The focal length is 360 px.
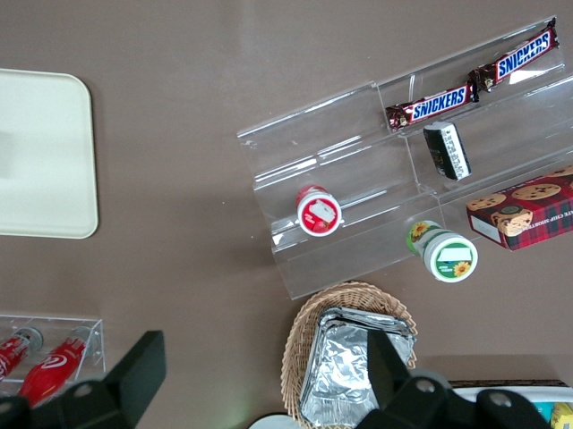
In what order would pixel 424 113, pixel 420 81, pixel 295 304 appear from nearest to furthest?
1. pixel 424 113
2. pixel 420 81
3. pixel 295 304

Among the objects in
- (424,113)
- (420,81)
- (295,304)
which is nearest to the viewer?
(424,113)

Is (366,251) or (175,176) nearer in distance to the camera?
(366,251)

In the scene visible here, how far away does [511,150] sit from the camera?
57.7 cm

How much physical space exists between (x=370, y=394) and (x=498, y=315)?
28.0 cm

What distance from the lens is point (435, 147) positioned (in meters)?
0.463

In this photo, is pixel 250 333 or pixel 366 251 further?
pixel 250 333

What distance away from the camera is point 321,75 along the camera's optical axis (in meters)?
0.546

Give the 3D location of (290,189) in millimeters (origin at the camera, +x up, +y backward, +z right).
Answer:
(36, -585, -2)

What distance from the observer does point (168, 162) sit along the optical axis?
575mm

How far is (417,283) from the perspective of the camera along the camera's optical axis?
0.633 meters

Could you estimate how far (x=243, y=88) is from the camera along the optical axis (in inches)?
21.57

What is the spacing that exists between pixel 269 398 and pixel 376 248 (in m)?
0.390

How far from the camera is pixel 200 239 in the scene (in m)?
0.607

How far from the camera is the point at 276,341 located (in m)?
0.658

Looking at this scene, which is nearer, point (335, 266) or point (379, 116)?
point (335, 266)

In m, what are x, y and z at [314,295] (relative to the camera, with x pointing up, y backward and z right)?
(-0.147, -0.622, 0.040)

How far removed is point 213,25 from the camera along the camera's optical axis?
52.4 centimetres

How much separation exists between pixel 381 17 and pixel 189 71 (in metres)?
0.299

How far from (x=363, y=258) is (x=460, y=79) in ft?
1.040

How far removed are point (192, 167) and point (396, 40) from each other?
1.217 feet

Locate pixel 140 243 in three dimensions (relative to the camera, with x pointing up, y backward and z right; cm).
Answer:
(-5.4, -60.7, -25.9)

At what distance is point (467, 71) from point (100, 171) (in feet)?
1.964
